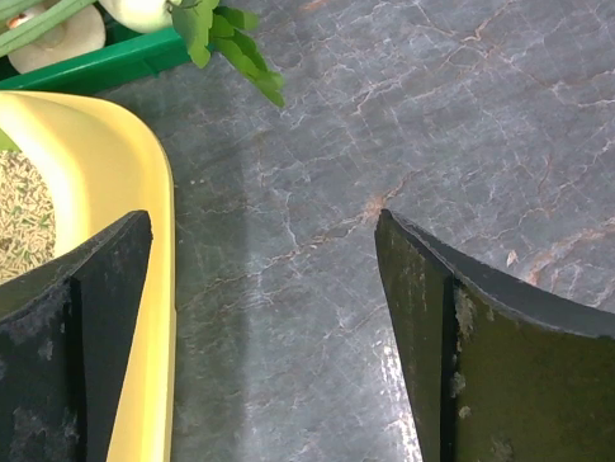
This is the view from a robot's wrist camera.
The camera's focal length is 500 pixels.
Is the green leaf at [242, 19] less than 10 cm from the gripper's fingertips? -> no
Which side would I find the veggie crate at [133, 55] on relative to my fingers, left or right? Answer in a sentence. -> Measured against the claw, the veggie crate at [133, 55] lies left.
